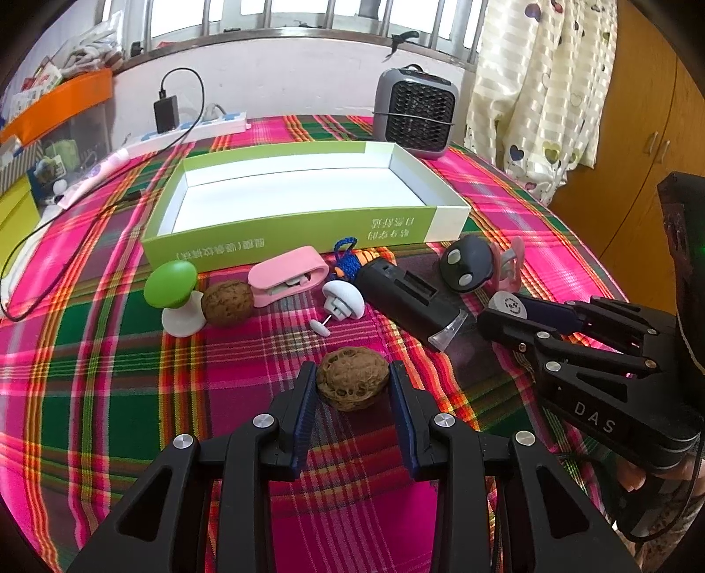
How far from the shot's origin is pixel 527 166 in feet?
2.026

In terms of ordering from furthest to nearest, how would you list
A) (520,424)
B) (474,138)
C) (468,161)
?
(474,138), (468,161), (520,424)

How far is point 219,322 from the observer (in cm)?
12.8

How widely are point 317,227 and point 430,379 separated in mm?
113

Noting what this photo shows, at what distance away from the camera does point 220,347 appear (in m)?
0.132

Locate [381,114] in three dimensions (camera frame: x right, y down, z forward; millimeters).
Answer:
(39, -247, 300)

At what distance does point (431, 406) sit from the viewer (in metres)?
0.085

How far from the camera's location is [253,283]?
13.6 cm

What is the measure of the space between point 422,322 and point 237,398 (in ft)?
0.337

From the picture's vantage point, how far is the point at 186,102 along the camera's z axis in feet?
1.316

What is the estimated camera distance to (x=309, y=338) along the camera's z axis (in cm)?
14.4

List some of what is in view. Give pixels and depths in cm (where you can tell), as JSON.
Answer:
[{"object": "table", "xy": [87, 375]}, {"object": "green box", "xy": [291, 238], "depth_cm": 16.7}, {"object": "walnut", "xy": [352, 378], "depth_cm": 10.4}]

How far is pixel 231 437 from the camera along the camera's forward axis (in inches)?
2.61

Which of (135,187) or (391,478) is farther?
(135,187)

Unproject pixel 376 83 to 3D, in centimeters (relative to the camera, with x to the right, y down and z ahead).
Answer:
(5.9, -52.6, 50.8)

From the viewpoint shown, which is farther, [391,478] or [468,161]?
[468,161]

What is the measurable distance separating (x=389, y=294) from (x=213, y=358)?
0.102m

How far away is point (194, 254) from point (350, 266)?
99 millimetres
